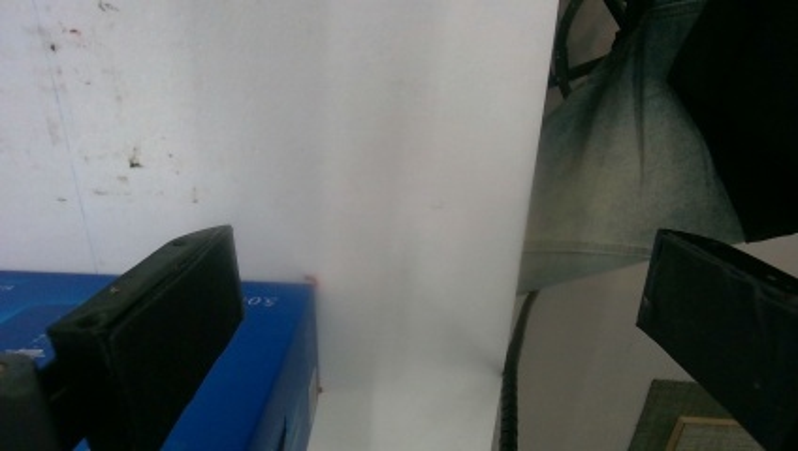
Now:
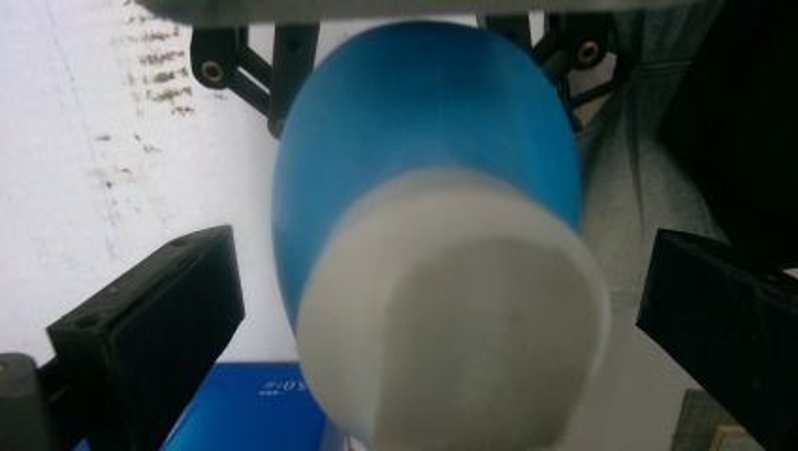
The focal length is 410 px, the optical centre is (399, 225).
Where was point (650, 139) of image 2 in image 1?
[657, 85]
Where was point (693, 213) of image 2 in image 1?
[696, 164]
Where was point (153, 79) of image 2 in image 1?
out of view
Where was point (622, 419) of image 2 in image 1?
[588, 407]
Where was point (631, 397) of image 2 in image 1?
[599, 385]
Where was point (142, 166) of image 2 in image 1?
[95, 27]
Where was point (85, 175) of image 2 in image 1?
[23, 33]
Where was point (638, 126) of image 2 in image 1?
[646, 71]
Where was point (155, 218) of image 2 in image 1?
[109, 96]
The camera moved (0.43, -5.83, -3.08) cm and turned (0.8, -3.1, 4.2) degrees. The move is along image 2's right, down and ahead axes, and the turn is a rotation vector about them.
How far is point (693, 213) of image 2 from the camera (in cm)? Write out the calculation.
Match in image 1: (696, 164)
Lens distortion: small
Corrected for the turn = (696, 164) rotated by (-0.8, 3.1, -4.2) degrees = (725, 144)
Parallax in y = 144 - 213 = -69 px
Pixels from centre = 144 - 225 = -81 px
Depth = (focal length · move down - pixels from centre · move ahead) / parallax = (410 · (-5.83) - (-81) · (-3.08)) / (-69) = (-2390.3 - 249.48) / (-69) = -2639.78 / (-69) = 38.3 cm
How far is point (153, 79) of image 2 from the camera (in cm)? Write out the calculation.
Match in image 1: out of view, so can't triangulate
Depth by eye ≈ 26.0 cm
